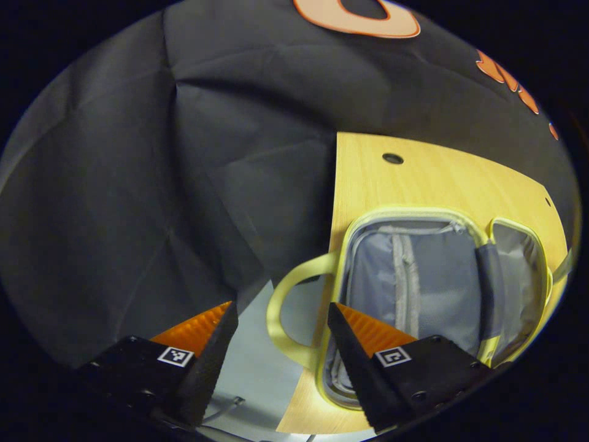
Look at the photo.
The photo places the pale floor seen at (259, 368) at a depth of 68.4 cm.
The direct distance between the pale floor seen at (259, 368) and the surface at (284, 231) works out to 77.7 cm.
Relative to the camera, the surface at (272, 270) sits at a depth of 88.0 cm.
The wooden table seen at (443, 178) appears at a camera distance of 32.3 cm.
Of the surface at (244, 170) and the surface at (420, 196), the one in front from the camera's view is the surface at (420, 196).
The front-to-back separation from the surface at (305, 86) back to the surface at (294, 336) is 41.1 cm.
The surface at (132, 254) appears at a camera distance of 29.8 cm.
In this image, the depth of the surface at (284, 231) is roughly 74.7 cm.
